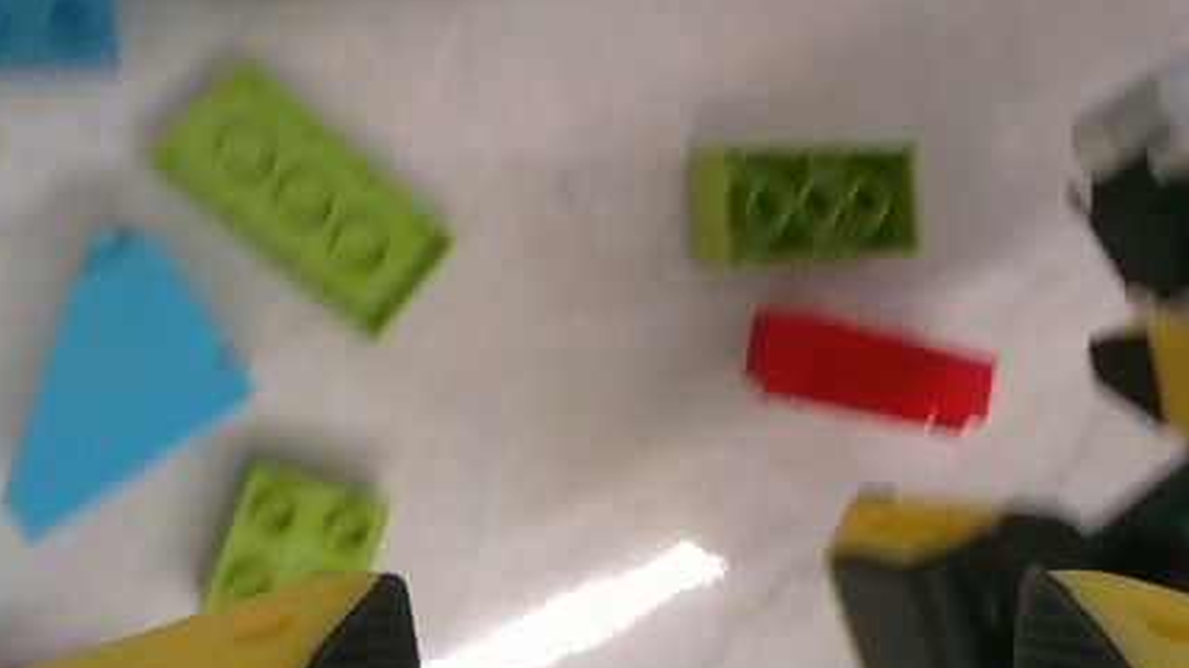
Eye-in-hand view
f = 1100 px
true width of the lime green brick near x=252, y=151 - 0.03m
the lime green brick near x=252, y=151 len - 0.06m
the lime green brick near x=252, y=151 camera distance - 0.24m
